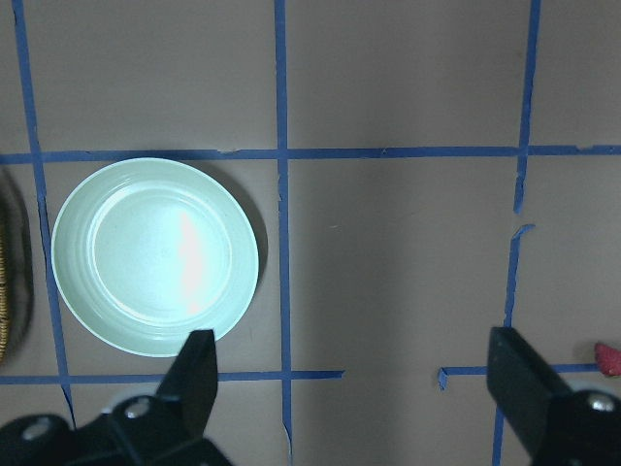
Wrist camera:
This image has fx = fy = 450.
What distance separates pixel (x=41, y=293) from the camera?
47.0 cm
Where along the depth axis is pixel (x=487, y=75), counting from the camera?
44.2 cm
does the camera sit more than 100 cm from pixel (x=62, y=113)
no
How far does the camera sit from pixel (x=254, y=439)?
51.0 cm
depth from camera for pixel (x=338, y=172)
45.5 cm
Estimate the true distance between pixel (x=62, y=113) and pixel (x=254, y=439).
39.6 cm
